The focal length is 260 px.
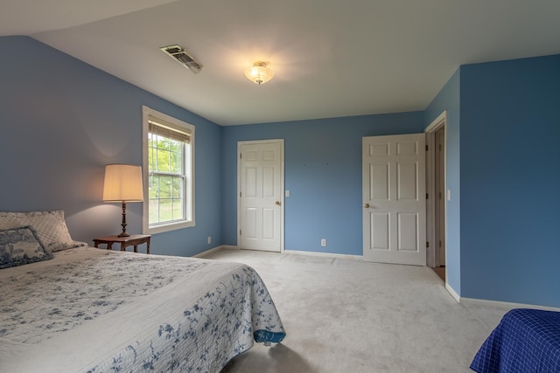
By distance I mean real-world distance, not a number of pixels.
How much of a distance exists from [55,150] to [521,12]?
379cm

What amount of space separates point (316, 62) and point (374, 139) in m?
1.96

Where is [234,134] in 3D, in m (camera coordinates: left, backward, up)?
(0.88, -4.94, 0.98)

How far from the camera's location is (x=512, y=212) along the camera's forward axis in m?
2.44

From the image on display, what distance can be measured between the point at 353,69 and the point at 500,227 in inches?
82.3

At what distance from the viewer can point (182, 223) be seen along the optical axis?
12.7 feet

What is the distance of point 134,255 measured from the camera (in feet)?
6.25

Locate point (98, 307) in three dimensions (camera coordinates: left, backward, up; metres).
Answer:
(0.74, -1.06, -0.50)

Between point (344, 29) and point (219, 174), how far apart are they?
3502 millimetres

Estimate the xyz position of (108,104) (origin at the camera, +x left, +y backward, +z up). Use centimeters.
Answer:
(183, -276, 88)

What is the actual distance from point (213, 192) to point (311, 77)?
2.77 meters

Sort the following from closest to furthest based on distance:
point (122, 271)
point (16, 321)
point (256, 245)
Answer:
point (16, 321)
point (122, 271)
point (256, 245)

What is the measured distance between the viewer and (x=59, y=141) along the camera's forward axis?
7.56ft

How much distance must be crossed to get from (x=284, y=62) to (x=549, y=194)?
8.97 feet

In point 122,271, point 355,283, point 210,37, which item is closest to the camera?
point 122,271

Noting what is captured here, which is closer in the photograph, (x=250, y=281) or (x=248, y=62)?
(x=250, y=281)

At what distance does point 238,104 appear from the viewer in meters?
3.74

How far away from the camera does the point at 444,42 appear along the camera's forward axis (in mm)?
2168

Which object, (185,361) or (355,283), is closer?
(185,361)

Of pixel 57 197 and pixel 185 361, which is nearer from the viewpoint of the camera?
pixel 185 361

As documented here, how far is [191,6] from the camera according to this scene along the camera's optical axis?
1.74 meters

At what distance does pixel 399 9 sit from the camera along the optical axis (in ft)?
5.81

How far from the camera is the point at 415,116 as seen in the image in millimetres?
4070
